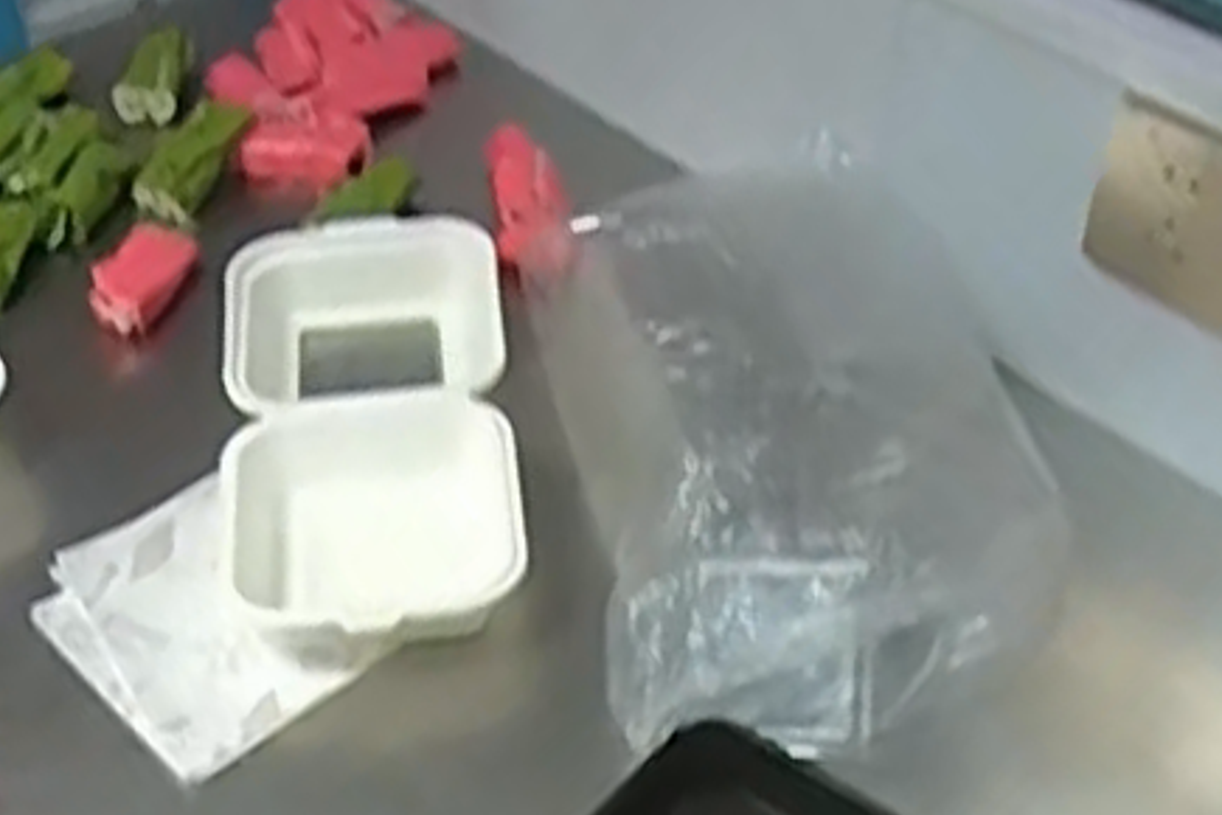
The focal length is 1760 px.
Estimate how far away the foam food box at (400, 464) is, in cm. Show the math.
Endpoints: (373, 218), (373, 640)
Physical size ~ 21.5 cm
Apparent size = 640 - 218 = 422 px
Distance from the camera = focal length * physical size / apparent size = 1760 * 21.5 / 422 = 89.7 cm
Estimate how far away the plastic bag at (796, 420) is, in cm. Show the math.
Endpoints: (744, 169), (864, 750)
Physical size ~ 28.0 cm
Apparent size = sqrt((864 - 744)**2 + (750 - 169)**2) = 593 px
Distance from the camera = focal length * physical size / apparent size = 1760 * 28.0 / 593 = 83.1 cm
